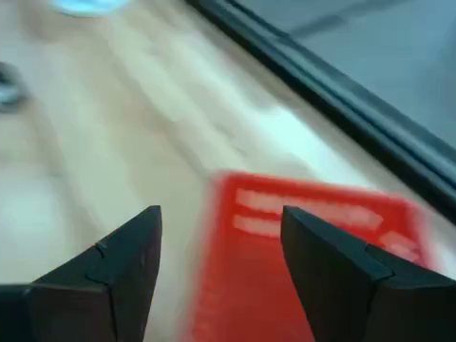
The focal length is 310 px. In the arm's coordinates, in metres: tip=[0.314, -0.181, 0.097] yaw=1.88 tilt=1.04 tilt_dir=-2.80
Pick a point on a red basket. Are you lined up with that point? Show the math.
Red basket: pixel (247, 305)
Where the gripper would land if it went straight down: (226, 306)
Offset right in the picture ≈ 0.013 m
Offset up in the picture ≈ 0.001 m
Picture right, in the arm's axes = (cos(yaw), sin(yaw)) = (cos(1.88), sin(1.88)) = (-0.304, 0.953)
Picture up, in the arm's axes = (-sin(yaw), cos(yaw)) = (-0.953, -0.304)
Move = offset right × picture right + offset up × picture up = 0.013 × (-0.304, 0.953) + 0.001 × (-0.953, -0.304) = (-0.005, 0.012) m
New position = tip + move = (0.314, -0.181) + (-0.005, 0.012) = (0.309, -0.169) m
Length of the move = √((-0.005)² + 0.012²) = 0.013 m
Lined up (within 0.02 m)? 0.013 < 0.02, so yes
